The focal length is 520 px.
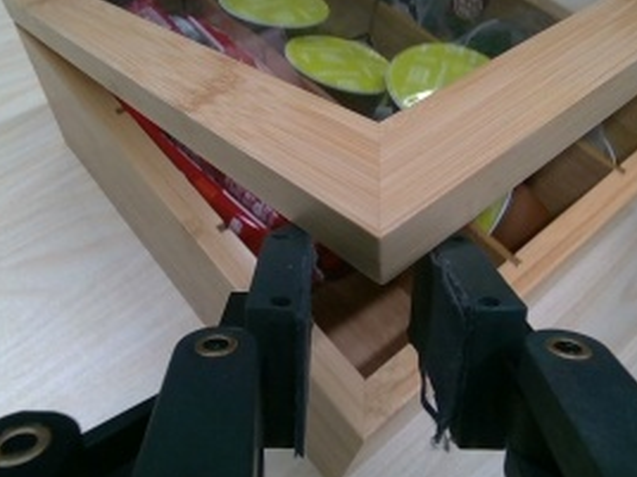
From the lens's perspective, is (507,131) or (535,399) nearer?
(535,399)

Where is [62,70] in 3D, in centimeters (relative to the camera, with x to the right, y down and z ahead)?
(-10.5, -6.9, 21.2)

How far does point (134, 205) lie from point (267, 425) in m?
0.164

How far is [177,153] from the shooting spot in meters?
0.200

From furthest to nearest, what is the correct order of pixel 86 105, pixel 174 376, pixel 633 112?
pixel 633 112 > pixel 86 105 > pixel 174 376

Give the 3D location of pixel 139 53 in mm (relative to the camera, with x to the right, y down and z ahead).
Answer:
(-58, -60, 168)

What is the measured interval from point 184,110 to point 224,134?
0.073 feet

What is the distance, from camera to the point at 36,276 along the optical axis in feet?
0.783

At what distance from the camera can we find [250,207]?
186 millimetres

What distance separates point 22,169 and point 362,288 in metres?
0.190

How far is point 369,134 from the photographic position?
0.334 ft

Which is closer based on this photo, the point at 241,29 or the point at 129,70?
the point at 129,70

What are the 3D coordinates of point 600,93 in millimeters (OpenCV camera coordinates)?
(65, -33, 118)

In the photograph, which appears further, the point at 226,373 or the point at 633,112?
the point at 633,112

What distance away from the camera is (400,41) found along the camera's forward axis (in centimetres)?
25.4

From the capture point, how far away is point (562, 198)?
0.235 metres

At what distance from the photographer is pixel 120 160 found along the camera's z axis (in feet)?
0.650

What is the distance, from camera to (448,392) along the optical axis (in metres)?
0.080

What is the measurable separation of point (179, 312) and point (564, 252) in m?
0.161

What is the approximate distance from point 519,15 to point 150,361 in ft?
0.816

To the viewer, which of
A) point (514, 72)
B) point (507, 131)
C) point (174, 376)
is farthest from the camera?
point (514, 72)

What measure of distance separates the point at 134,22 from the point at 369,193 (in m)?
0.140

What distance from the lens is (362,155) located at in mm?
98
